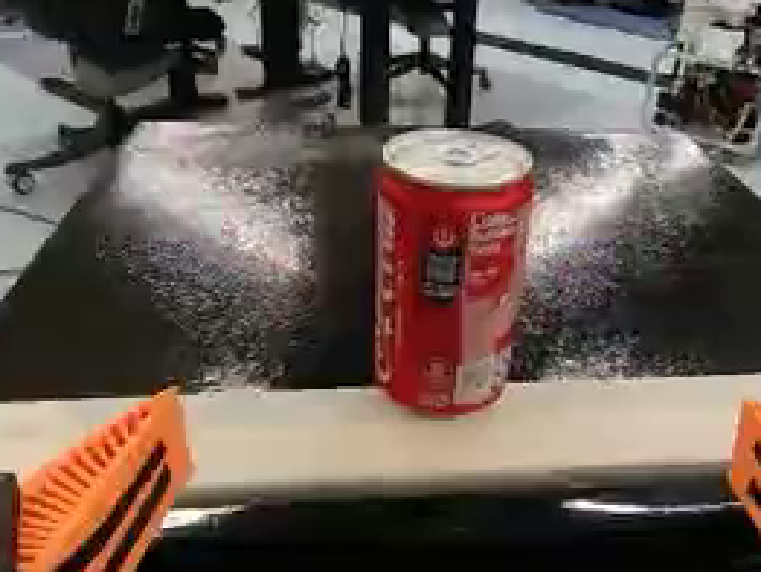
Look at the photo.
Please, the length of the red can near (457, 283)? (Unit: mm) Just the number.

113

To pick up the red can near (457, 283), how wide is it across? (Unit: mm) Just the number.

56

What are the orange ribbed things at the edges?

They are the gripper's fingers.

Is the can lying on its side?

No, it's upright.

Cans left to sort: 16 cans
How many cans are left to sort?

There are 16 cans left to sort.

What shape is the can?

A cylinder.

